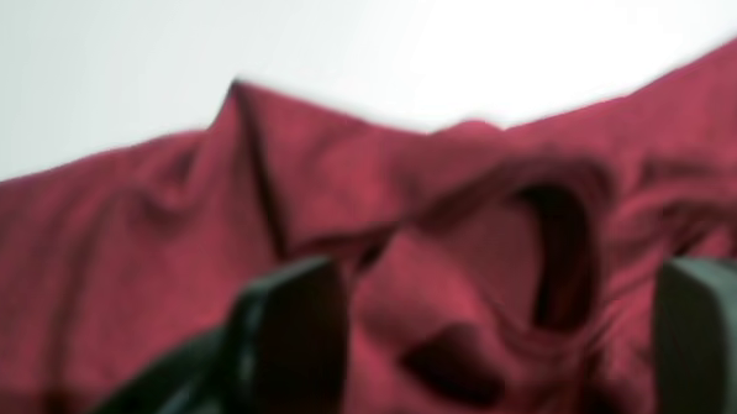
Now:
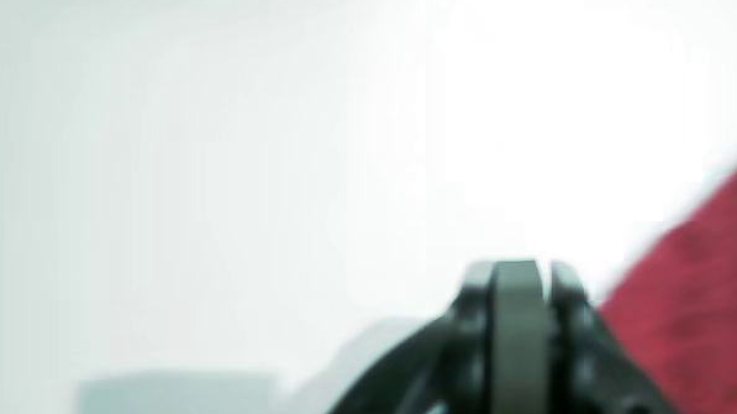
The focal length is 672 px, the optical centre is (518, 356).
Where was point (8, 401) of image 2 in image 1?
[286, 1]
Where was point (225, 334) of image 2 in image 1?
[417, 1]
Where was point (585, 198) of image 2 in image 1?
out of view
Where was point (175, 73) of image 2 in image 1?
out of view
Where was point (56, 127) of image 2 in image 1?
out of view
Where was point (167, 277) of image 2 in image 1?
out of view
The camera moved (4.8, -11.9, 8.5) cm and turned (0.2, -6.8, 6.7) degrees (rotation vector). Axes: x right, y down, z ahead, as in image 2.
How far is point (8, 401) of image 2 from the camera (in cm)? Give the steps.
Match in image 1: (286, 1)
Lens distortion: small
Without the rotation = (286, 1) rotated by (-0.2, 6.8, -6.7) degrees = (335, 41)
Shift in y = 41 − 401 = -360 px
Pixels from centre = 41 − 356 = -315 px
Depth = (focal length × move down − pixels from centre × move ahead) / shift = (672 × (-11.9) − (-315) × 8.5) / (-360) = (-7996.8 − (-2677.5)) / (-360) = -5319.3 / (-360) = 14.8 cm
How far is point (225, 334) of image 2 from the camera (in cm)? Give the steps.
Match in image 1: (417, 1)
Lens distortion: small
Without the rotation = (417, 1) rotated by (-0.2, 6.8, -6.7) degrees = (458, 18)
Shift in y = 18 − 334 = -316 px
Pixels from centre = 18 − 356 = -338 px
Depth = (focal length × move down − pixels from centre × move ahead) / shift = (672 × (-11.9) − (-338) × 8.5) / (-316) = (-7996.8 − (-2873)) / (-316) = -5123.8 / (-316) = 16.2 cm
